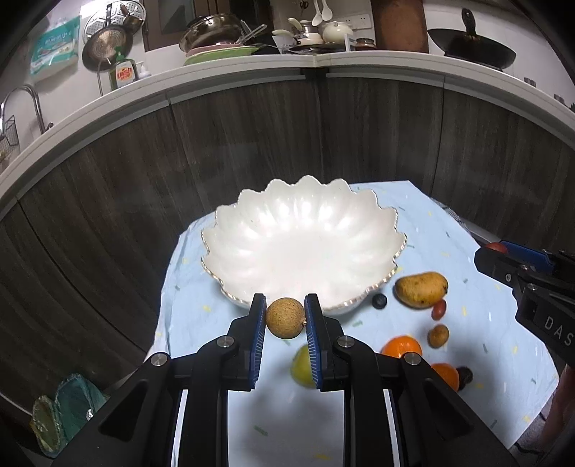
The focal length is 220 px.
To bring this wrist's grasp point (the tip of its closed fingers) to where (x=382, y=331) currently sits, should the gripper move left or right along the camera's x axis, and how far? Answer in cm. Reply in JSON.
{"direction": "right", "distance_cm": 11.8}

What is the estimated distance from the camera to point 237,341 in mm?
76

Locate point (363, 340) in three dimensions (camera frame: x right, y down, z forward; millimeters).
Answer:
(92, 112, 228)

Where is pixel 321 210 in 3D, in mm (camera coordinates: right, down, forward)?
(67, -61, 395)

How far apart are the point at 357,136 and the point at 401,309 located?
0.51 metres

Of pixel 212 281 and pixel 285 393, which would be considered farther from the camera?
pixel 212 281

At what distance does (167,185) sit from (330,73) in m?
0.54

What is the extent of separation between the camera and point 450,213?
377 mm

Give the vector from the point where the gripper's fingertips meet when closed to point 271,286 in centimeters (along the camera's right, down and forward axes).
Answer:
(-1.8, 2.3, 16.8)

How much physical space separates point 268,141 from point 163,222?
0.34 m

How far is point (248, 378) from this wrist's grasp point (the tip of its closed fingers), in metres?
0.07

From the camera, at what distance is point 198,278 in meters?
0.33

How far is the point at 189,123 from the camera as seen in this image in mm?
389

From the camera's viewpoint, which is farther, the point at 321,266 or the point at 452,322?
the point at 321,266

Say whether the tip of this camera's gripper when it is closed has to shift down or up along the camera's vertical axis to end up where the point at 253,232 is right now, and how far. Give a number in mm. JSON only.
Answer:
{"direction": "up", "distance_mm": 55}

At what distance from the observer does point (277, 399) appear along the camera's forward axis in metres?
0.19

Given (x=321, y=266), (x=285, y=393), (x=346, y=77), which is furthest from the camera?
(x=346, y=77)

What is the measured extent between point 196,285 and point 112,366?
567mm

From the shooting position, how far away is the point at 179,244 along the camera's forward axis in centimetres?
39.5

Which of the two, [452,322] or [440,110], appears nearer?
[452,322]

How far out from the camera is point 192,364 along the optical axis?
6.5 centimetres

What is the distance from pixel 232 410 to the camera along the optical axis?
179 mm

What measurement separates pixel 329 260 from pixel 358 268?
1.80 inches

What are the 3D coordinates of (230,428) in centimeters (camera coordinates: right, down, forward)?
(-5.5, 19.0, 16.3)

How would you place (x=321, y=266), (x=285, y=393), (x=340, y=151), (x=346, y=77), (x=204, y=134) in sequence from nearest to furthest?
(x=285, y=393)
(x=321, y=266)
(x=204, y=134)
(x=346, y=77)
(x=340, y=151)

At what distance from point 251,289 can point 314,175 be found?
54.7cm

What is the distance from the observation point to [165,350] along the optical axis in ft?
0.76
